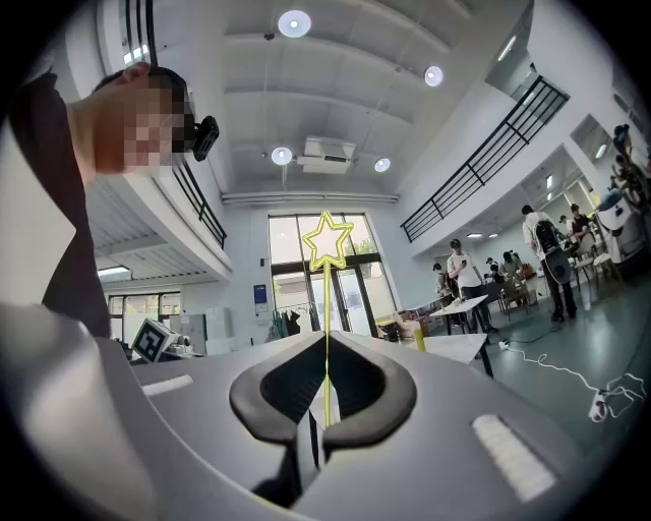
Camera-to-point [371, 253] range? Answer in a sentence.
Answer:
It's about 16.7 feet away.
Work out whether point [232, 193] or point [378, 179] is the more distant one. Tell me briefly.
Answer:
point [378, 179]
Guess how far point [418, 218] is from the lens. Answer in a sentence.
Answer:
The camera is 15.3 feet from point [418, 218].
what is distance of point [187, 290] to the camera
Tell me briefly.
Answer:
9.9 feet from the camera.
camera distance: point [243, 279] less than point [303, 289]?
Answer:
Yes.
